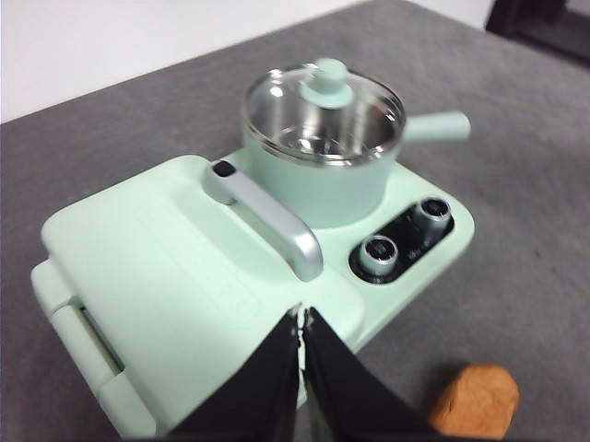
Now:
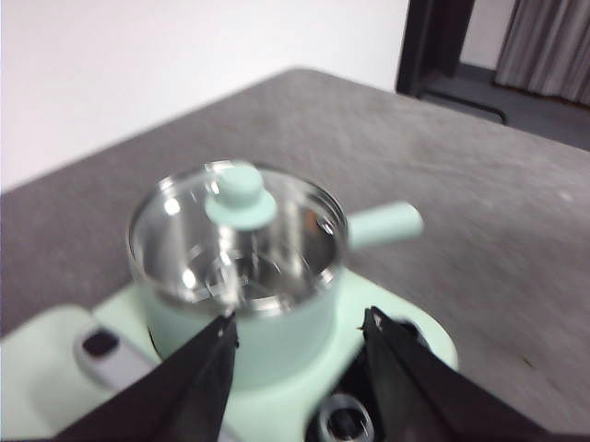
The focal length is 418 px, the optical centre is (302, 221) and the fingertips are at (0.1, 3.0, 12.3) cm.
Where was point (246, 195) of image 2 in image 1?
[333, 81]
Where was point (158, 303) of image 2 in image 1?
[262, 151]
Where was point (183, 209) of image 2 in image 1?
[283, 94]
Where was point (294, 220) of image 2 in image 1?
[362, 117]
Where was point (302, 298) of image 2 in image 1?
[359, 159]
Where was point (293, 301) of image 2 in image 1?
[352, 160]
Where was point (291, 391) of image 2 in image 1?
[343, 230]
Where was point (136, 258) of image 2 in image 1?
[250, 119]
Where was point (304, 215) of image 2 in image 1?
[371, 112]
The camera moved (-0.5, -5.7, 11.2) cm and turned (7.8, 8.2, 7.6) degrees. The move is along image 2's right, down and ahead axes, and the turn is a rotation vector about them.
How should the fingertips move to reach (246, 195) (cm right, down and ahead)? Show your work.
In image 1: (333, 81)
Lens distortion: small
With the camera's turn undone = (333, 81) rotated by (-7.8, -8.2, -7.6) degrees = (259, 143)
Shift in y = 143 − 195 = -52 px
Pixels from centre = 143 − 221 = -78 px
Depth = (focal length × move down − pixels from centre × move ahead) / shift = (418 × (-5.7) − (-78) × 11.2) / (-52) = (-2382.6 − (-873.6)) / (-52) = -1509 / (-52) = 29.0 cm
Right of the camera = (x − centre x) × depth / focal length = (246 − 302) × 29.0 / 418 = -3.9 cm
Down from the camera = (y − centre y) × depth / focal length = (195 − 221) × 29.0 / 418 = -1.8 cm
From the fingertips = (right, down, depth) − fingertips = (-3.9, -1.8, 29.0) − (0.1, 3.0, 12.3) = (-4.0, -4.8, 16.7) cm
Between the fingers? no
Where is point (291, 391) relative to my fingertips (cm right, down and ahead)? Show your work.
In image 1: (343, 230)
Lens distortion: small
With the camera's turn undone = (343, 230) rotated by (-7.8, -8.2, -7.6) degrees = (288, 286)
Shift in y = 286 − 391 = -105 px
Pixels from centre = 286 − 221 = 65 px
Depth = (focal length × move down − pixels from centre × move ahead) / shift = (418 × (-5.7) − 65 × 11.2) / (-105) = (-2382.6 − 728) / (-105) = -3110.6 / (-105) = 29.6 cm
Right of the camera = (x − centre x) × depth / focal length = (291 − 302) × 29.6 / 418 = -0.8 cm
Down from the camera = (y − centre y) × depth / focal length = (391 − 221) × 29.6 / 418 = 12.0 cm
From the fingertips = (right, down, depth) − fingertips = (-0.8, 12.0, 29.6) − (0.1, 3.0, 12.3) = (-0.9, 9.0, 17.3) cm
Between the fingers? no
